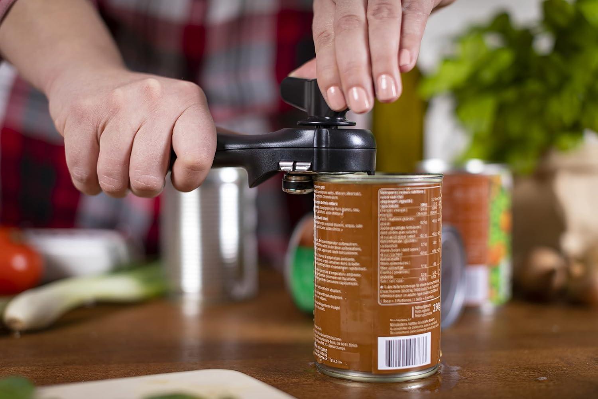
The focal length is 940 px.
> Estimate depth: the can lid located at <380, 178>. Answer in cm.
52.8 cm.
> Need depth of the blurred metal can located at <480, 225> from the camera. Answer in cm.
73.2 cm.
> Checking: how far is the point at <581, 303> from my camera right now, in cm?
76.7 cm.
